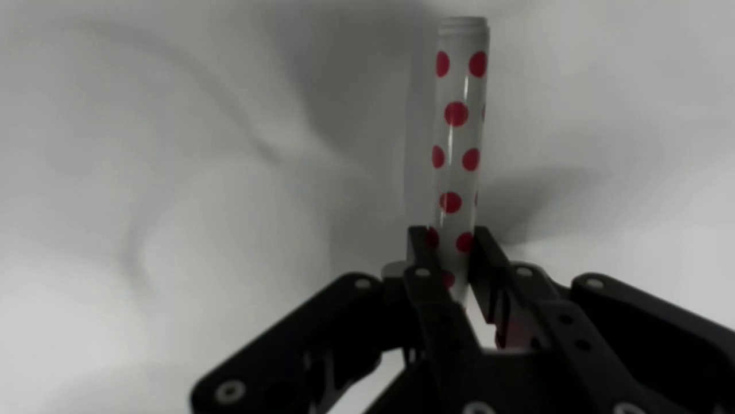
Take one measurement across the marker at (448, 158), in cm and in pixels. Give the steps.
Physical size ≈ 1.6 cm
Edges: (431, 157), (480, 160)
Size in the image = √((480 - 431)² + (160 - 157)²) = 49 px
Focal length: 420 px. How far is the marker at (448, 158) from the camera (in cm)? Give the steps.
Depth = focal length · physical size / size in the image = 420 · 1.6 / 49 = 13.7 cm
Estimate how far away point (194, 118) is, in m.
0.171
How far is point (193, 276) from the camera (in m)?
0.194
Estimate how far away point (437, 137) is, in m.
0.145
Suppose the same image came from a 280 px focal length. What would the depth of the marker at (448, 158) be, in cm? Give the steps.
Depth = focal length · physical size / size in the image = 280 · 1.6 / 49 = 9.1 cm
